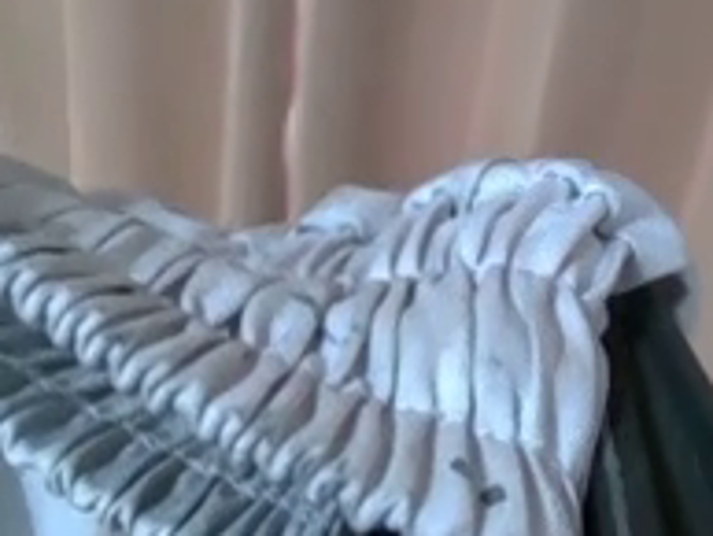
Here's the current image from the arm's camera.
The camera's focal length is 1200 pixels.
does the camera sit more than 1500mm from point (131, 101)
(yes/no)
No.

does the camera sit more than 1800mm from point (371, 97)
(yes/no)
No.

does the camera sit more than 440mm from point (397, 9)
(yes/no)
Yes.

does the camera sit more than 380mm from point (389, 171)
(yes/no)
Yes.

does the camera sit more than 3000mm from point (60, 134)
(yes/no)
No.

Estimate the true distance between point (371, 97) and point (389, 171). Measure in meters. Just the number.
0.067

